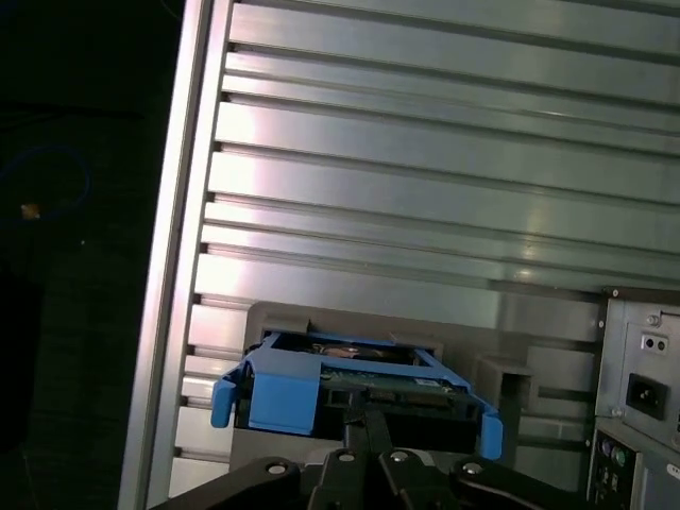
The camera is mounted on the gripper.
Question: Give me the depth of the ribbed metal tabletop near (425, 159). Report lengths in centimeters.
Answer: Somewhere near 33.0 cm.

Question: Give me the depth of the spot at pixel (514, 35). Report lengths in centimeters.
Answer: Somewhere near 33.5 cm.

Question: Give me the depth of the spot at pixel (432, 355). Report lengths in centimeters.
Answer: Somewhere near 30.2 cm.

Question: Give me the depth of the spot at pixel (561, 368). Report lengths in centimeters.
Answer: Somewhere near 33.1 cm.

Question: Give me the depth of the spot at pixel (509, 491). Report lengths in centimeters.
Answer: Somewhere near 9.5 cm.

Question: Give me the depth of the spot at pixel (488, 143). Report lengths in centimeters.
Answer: Somewhere near 33.2 cm.

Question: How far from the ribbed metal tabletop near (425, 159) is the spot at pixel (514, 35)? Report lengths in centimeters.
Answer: 12.5 cm or so.

